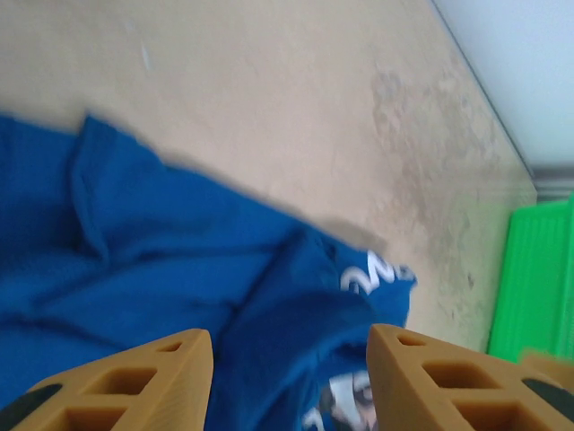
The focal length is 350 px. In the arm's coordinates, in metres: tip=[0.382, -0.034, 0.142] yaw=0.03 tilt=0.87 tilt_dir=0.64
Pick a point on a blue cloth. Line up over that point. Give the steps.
Blue cloth: at (128, 250)
Where the gripper would land: (125, 278)
Offset right in the picture ≈ 0.000 m
Offset up in the picture ≈ 0.015 m
Picture right, in the arm's axes = (cos(yaw), sin(yaw)) = (cos(0.03), sin(0.03)) = (1.000, 0.030)
Picture up, in the arm's axes = (-sin(yaw), cos(yaw)) = (-0.030, 1.000)
Move = offset right × picture right + offset up × picture up = 0.000 × (1.000, 0.030) + 0.015 × (-0.030, 1.000) = (0.000, 0.015) m
New position = tip + move = (0.382, -0.034) + (0.000, 0.015) = (0.382, -0.019) m
Distance to move = √(0.000² + 0.015²) = 0.015 m
Lined up to begin with (within 0.02 m)? 0.015 < 0.02, so yes
